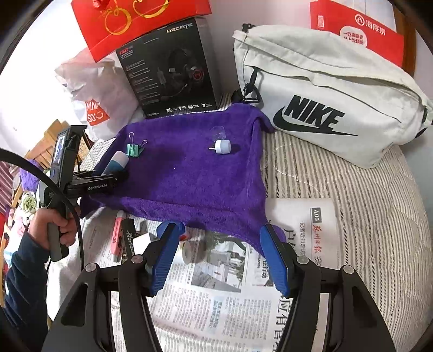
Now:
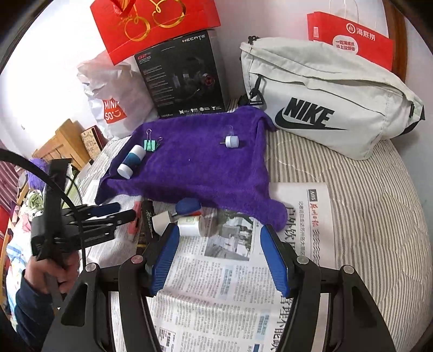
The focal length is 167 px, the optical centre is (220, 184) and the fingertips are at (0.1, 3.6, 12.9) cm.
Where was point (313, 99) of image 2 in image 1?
[320, 98]
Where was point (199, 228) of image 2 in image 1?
[183, 256]
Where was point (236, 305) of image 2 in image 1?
[225, 340]
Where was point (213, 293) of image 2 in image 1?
[201, 325]
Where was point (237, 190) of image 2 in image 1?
[229, 207]
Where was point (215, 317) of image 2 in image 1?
[203, 349]
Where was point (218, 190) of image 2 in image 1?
[208, 206]
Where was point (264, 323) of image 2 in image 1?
out of view
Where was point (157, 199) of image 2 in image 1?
[140, 216]
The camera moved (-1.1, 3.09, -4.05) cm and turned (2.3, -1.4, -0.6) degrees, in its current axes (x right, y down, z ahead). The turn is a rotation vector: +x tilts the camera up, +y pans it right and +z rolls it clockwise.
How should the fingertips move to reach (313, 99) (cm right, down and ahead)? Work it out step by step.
Same point in image 1: (320, 98)
Lens distortion: large, but it has little effect on this depth
Corrected for the turn = (320, 98) rotated by (-2.3, 1.4, 0.6) degrees = (324, 106)
Parallax in x = 324 - 313 = 11 px
Pixels from centre = 324 - 220 = 104 px
Depth = (focal length * move right - pixels from centre * move ahead) / parallax = (167 * (-1.1) - 104 * (-4.05)) / 11 = (-183.7 - (-421.2)) / 11 = 237.5 / 11 = 21.6 cm
Right of the camera ~ 15.4 cm
Down from the camera ~ -13.9 cm
From the fingertips = (right, down, depth) - fingertips = (15.4, -13.9, 21.6) - (0.1, 3.6, 12.9) = (15.3, -17.5, 8.7) cm
Would the fingertips close on that exact spot? no
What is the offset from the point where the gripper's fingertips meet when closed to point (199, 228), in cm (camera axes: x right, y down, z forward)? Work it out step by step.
Same point in image 1: (183, 256)
Lens distortion: too large to triangulate
Estimated depth ~ 20.9 cm
Right of the camera ~ -2.7 cm
Down from the camera ~ 5.7 cm
From the fingertips = (right, down, depth) - fingertips = (-2.7, 5.7, 20.9) - (0.1, 3.6, 12.9) = (-2.8, 2.1, 8.0) cm
Would the fingertips close on that exact spot? no
